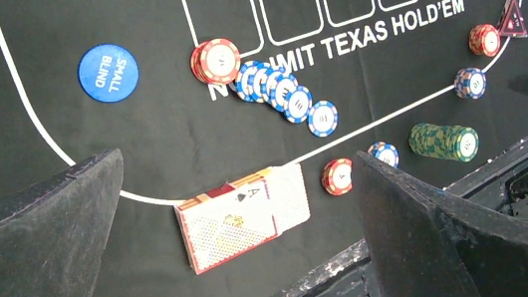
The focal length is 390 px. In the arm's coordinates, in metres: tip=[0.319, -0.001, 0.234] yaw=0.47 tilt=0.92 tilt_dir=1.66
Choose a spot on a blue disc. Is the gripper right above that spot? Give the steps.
Blue disc: at (107, 72)
Going straight down, the gripper lands at: (128, 122)
Gap right in the image ≈ -0.019 m
Gap up in the image ≈ 0.044 m
Image right, in the arm's axes = (cos(yaw), sin(yaw)) = (cos(0.47), sin(0.47)) = (0.892, 0.453)
Image up, in the arm's axes = (-sin(yaw), cos(yaw)) = (-0.453, 0.892)
Move = gap right × image right + gap up × image up = -0.019 × (0.892, 0.453) + 0.044 × (-0.453, 0.892) = (-0.037, 0.031) m
Goal = tip + move = (0.319, -0.001) + (-0.037, 0.031) = (0.282, 0.030) m
Length of the move = √((-0.037)² + 0.031²) = 0.048 m
Lined up (within 0.02 m)? 0.048 ≥ 0.02, so no
